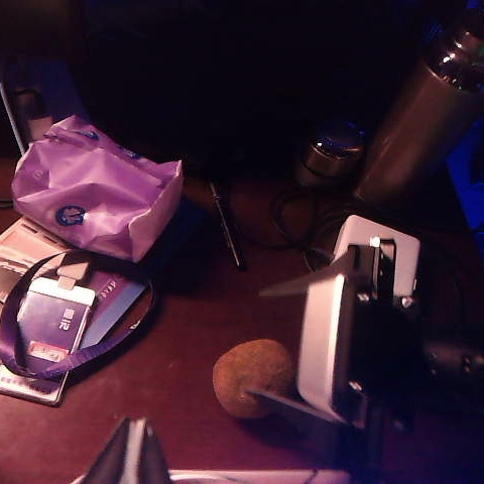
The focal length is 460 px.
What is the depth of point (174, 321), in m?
0.44
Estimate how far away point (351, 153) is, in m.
0.50
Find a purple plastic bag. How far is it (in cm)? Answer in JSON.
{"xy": [103, 197], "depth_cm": 40.5}
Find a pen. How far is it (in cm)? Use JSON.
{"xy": [222, 204], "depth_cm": 51.4}
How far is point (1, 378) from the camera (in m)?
0.39
